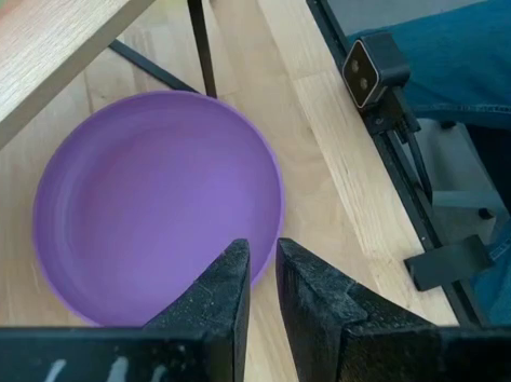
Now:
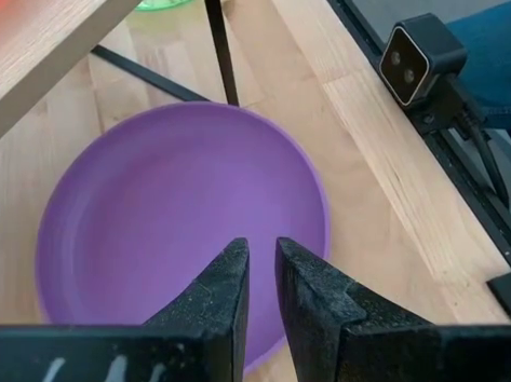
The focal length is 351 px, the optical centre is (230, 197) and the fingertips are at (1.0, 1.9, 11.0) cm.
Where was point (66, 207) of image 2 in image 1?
[59, 182]
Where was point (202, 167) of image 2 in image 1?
[182, 152]
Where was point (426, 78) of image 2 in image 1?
[376, 87]
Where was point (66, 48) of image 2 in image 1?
[74, 60]
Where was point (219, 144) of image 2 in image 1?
[198, 131]
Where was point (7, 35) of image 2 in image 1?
[21, 43]
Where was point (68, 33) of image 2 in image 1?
[76, 48]
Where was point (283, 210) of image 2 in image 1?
[249, 196]
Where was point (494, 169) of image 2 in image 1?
[422, 170]
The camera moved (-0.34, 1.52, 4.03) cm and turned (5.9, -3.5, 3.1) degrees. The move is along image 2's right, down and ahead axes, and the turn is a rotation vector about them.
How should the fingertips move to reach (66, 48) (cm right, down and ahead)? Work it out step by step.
Match in image 1: (74, 60)
Lens distortion: small
Without the rotation = (74, 60) rotated by (-5.9, 3.5, -3.1) degrees = (98, 110)
Shift in y = 110 - 48 = 62 px
Pixels from centre = 110 - 197 = -87 px
Depth = (focal length · move down - pixels from centre · move ahead) / shift = (351 · 1.52 - (-87) · 4.03) / 62 = (533.52 - (-350.61)) / 62 = 884.13 / 62 = 14.3 cm
Right of the camera ≈ -6.8 cm
Down from the camera ≈ -6.2 cm
Offset = (right, down, depth) - fingertips = (-6.8, -6.2, 14.3) - (1.0, 1.9, 11.0) = (-7.8, -8.1, 3.3) cm
Between the fingers? no
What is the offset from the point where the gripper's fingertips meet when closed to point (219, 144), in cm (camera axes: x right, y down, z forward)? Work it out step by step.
Match in image 1: (198, 131)
Lens distortion: small
Without the rotation = (198, 131) rotated by (-5.9, 3.5, -3.1) degrees = (217, 169)
Shift in y = 169 - 144 = 25 px
Pixels from centre = 169 - 197 = -28 px
Depth = (focal length · move down - pixels from centre · move ahead) / shift = (351 · 1.52 - (-28) · 4.03) / 25 = (533.52 - (-112.84)) / 25 = 646.36 / 25 = 25.9 cm
Right of the camera = (x - centre x) · depth / focal length = (219 - 230) · 25.9 / 351 = -0.8 cm
Down from the camera = (y - centre y) · depth / focal length = (144 - 197) · 25.9 / 351 = -3.9 cm
Offset = (right, down, depth) - fingertips = (-0.8, -3.9, 25.9) - (1.0, 1.9, 11.0) = (-1.8, -5.8, 14.9) cm
Between the fingers? no
